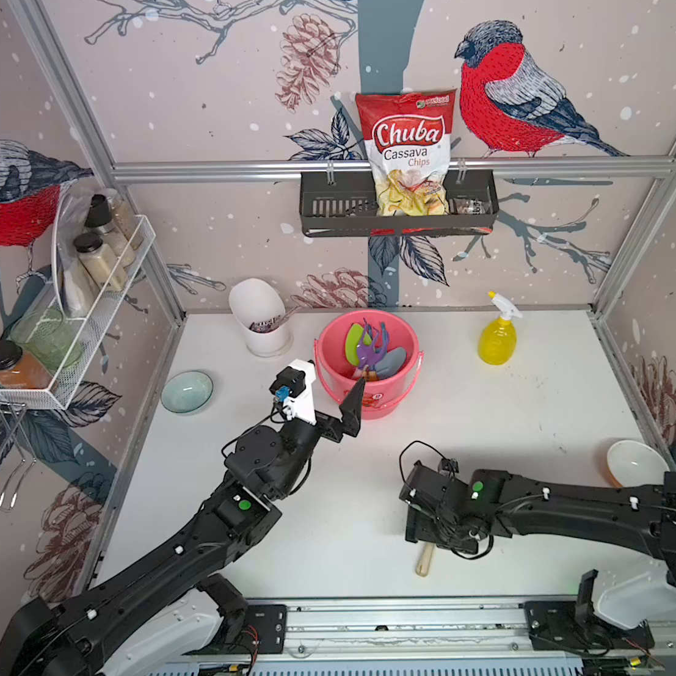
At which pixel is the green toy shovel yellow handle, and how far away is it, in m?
(351, 342), 0.998 m
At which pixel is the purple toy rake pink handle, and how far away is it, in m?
(374, 342), 0.979 m
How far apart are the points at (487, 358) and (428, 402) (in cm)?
20.4
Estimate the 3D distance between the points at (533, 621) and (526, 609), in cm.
2.2
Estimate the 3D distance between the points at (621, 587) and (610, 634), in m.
0.12
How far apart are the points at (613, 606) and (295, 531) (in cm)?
53.9
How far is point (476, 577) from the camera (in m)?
0.80
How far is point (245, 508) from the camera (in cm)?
57.6
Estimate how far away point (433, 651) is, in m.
0.73
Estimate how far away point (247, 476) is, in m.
0.53
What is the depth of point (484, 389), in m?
1.10
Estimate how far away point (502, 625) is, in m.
0.76
